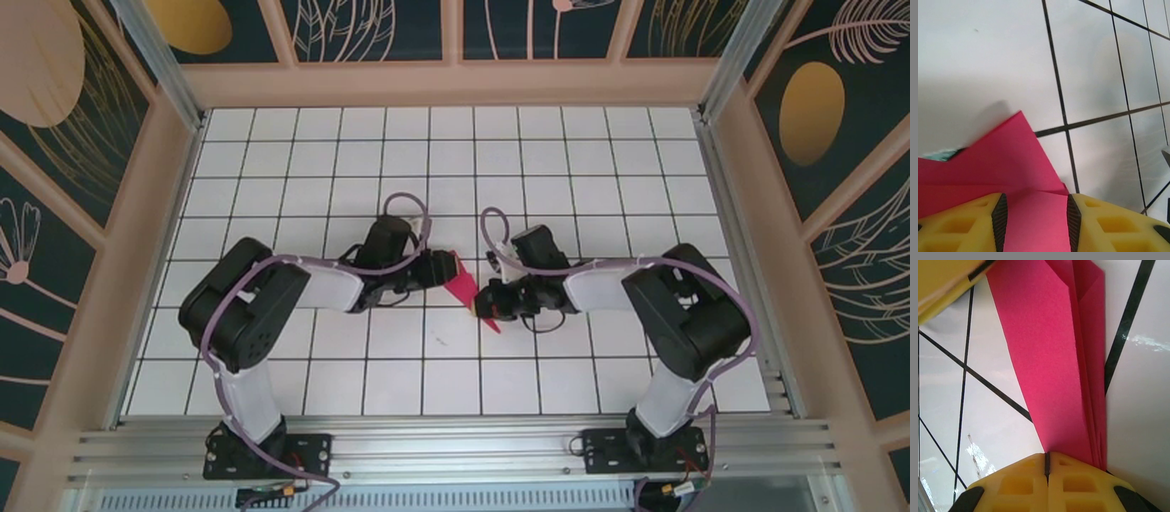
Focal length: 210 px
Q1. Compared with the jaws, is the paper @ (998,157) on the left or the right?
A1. left

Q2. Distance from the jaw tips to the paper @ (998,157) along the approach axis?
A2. 17 millimeters

